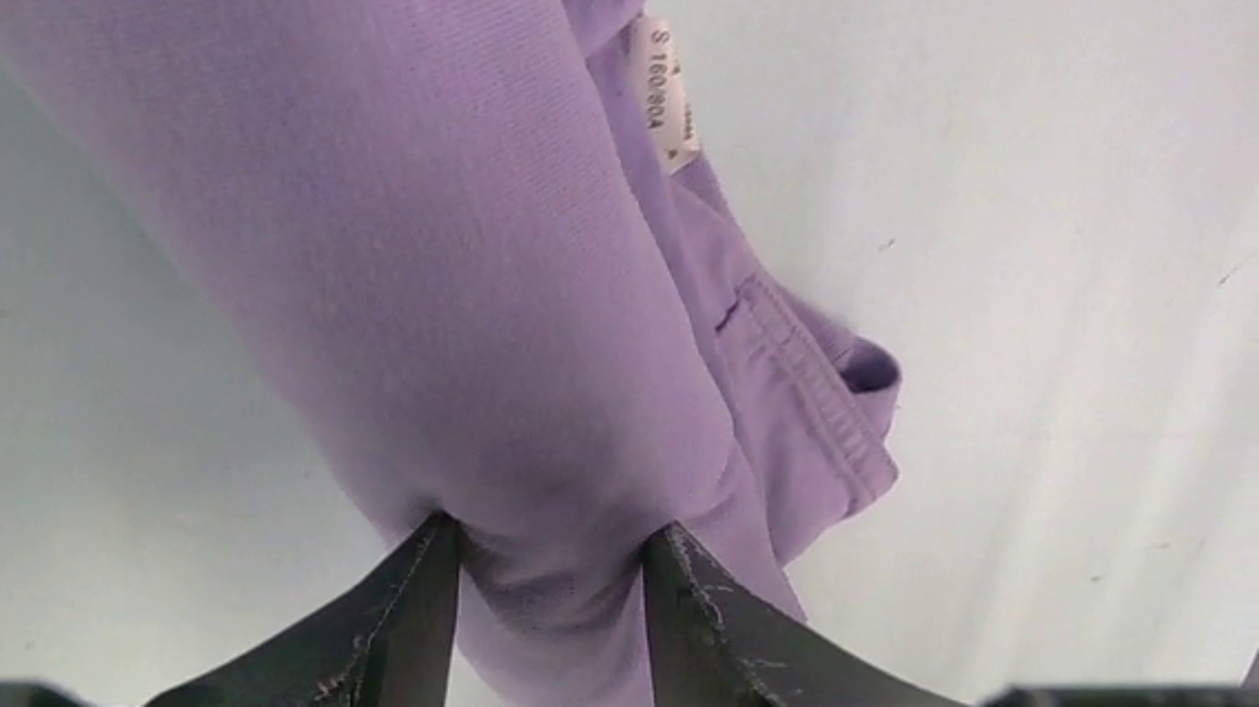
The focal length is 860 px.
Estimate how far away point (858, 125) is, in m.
0.216
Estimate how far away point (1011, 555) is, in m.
0.329
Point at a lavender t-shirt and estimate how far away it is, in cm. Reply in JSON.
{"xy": [397, 185], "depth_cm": 12.0}
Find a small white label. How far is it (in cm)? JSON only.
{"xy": [657, 91], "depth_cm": 18.6}
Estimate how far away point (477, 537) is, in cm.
15.0
